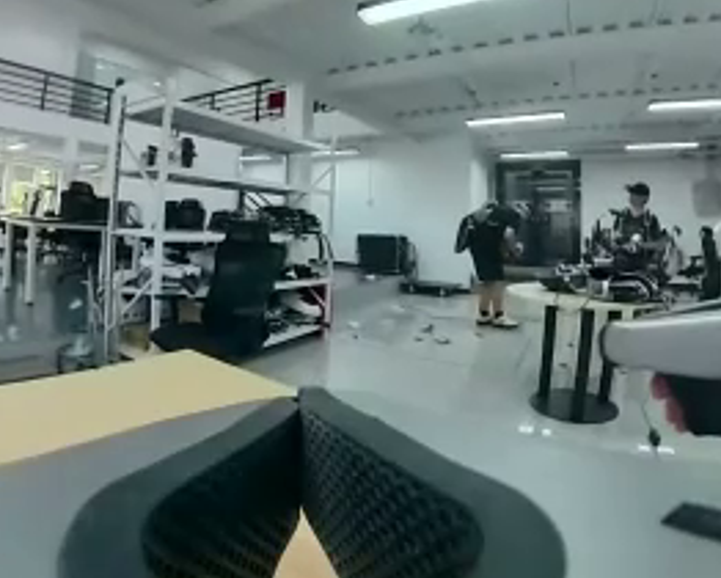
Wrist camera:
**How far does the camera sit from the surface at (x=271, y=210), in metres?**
3.236 metres

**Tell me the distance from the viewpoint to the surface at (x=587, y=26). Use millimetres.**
2915 millimetres

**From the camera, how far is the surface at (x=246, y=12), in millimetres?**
2421 millimetres

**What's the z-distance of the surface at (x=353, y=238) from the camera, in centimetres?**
587.6 centimetres

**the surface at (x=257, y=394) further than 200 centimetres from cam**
no

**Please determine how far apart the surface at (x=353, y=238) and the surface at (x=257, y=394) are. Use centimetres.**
505.9 centimetres

